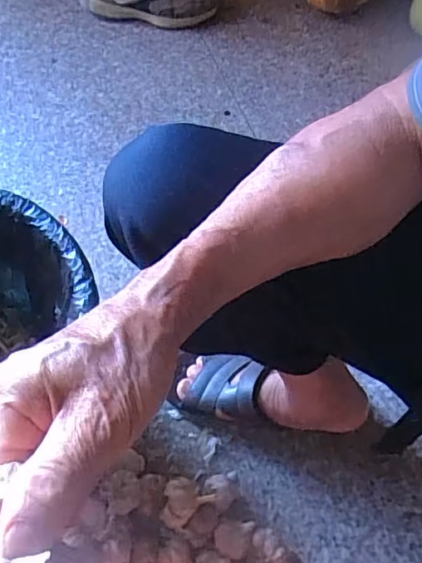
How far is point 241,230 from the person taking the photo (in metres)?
0.295

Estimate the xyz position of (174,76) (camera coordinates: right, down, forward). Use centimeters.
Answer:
(-6.6, -37.4, 93.3)

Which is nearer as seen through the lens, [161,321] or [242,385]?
[161,321]

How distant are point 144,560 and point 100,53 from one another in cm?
80.4

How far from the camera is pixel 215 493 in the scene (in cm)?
63.9

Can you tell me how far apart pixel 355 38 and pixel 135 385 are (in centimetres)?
95.8

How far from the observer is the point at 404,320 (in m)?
0.539

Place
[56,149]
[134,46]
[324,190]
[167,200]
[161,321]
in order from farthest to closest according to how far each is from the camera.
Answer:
[134,46] → [56,149] → [167,200] → [324,190] → [161,321]

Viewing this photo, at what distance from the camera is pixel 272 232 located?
0.305 meters

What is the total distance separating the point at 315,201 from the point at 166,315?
11.5 centimetres

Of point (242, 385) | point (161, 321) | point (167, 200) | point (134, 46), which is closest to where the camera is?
point (161, 321)

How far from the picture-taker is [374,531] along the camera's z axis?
685mm

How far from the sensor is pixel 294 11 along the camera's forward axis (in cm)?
99.8

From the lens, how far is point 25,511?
21.1 centimetres

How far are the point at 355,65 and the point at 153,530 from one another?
0.826 meters

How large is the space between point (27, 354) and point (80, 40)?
2.852 feet

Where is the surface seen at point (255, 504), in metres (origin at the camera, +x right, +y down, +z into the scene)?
(0.051, 0.265, 0.682)

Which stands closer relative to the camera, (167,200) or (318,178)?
(318,178)

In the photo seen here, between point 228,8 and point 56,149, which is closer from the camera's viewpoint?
point 56,149

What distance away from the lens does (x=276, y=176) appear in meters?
0.319

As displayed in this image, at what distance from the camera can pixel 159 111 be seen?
90.3cm

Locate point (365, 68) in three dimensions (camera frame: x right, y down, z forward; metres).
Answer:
(0.281, -0.393, 0.962)

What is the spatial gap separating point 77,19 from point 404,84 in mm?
831
